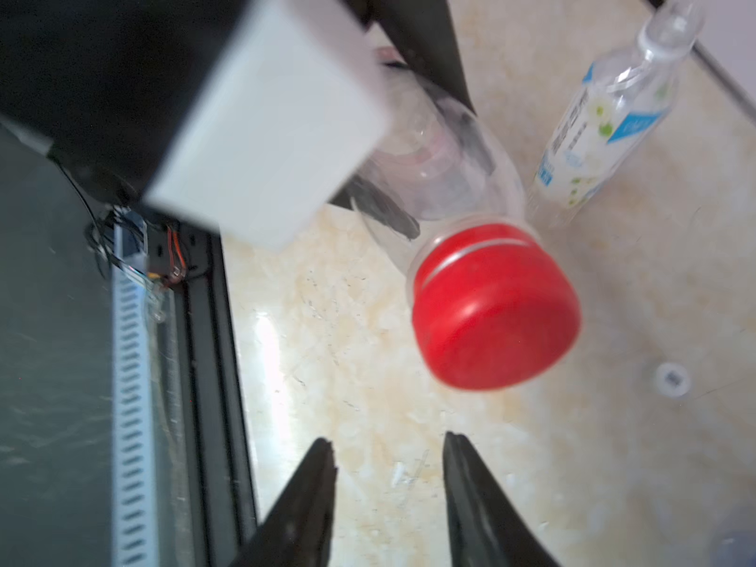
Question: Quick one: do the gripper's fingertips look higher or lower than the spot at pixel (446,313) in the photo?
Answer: lower

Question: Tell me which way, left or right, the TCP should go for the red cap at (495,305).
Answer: right

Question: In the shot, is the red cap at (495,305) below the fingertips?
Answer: no

